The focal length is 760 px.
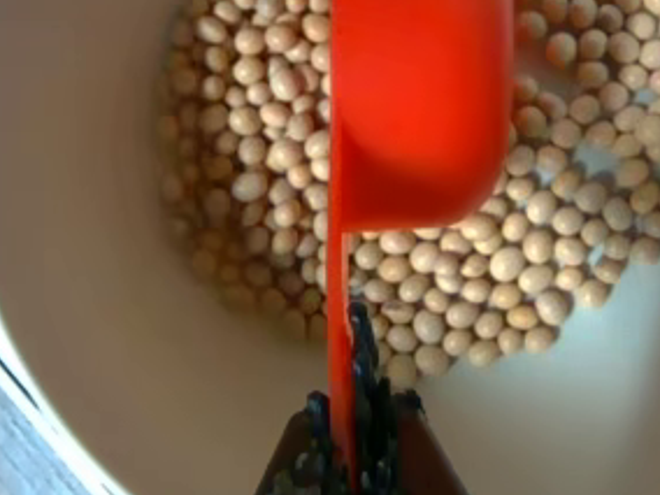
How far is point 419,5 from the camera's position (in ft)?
0.370

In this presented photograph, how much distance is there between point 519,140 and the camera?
16.6cm

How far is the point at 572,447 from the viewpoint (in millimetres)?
150

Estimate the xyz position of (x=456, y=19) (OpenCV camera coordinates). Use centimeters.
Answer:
(1.9, -3.5, 11.3)

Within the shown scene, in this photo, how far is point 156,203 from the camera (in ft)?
0.551

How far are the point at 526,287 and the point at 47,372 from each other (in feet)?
0.330

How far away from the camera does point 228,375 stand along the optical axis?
16.1 cm

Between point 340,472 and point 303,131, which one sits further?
point 303,131

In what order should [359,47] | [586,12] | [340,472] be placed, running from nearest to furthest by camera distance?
[340,472] → [359,47] → [586,12]

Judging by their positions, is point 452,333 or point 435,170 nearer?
point 435,170

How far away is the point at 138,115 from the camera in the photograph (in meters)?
0.163

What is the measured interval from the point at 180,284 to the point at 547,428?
0.083 m

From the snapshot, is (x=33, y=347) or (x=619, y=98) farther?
(x=619, y=98)

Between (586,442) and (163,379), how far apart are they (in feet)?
0.274

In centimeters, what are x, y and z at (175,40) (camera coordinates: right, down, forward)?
(-3.5, -4.6, 16.6)

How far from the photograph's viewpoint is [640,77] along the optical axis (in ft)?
0.524

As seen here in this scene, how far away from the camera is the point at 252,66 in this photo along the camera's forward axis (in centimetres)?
16.8

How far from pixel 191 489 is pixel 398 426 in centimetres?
6.9

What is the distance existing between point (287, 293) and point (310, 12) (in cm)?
6.5

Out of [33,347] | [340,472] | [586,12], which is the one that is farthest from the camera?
[586,12]

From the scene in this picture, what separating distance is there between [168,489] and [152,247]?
0.052m

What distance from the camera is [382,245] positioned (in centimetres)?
17.3

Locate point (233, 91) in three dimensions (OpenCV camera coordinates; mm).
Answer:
(-22, -36, 171)
